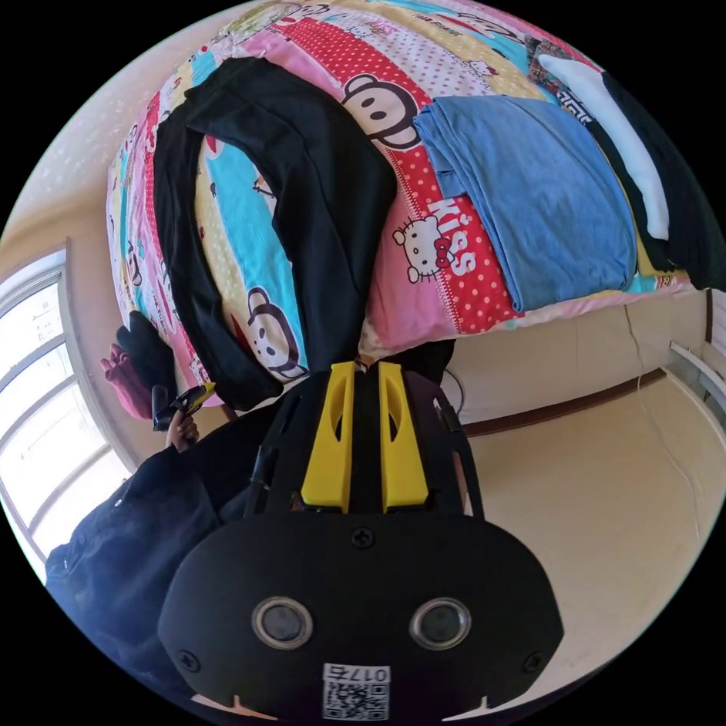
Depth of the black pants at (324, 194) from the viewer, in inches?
roughly 9 inches
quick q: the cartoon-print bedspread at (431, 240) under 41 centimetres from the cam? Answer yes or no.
yes
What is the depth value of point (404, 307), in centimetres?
roughly 26 centimetres
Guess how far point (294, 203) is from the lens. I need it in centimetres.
roughly 25 centimetres
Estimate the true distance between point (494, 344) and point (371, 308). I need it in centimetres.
roughly 71 centimetres
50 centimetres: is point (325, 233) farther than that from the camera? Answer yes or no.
no
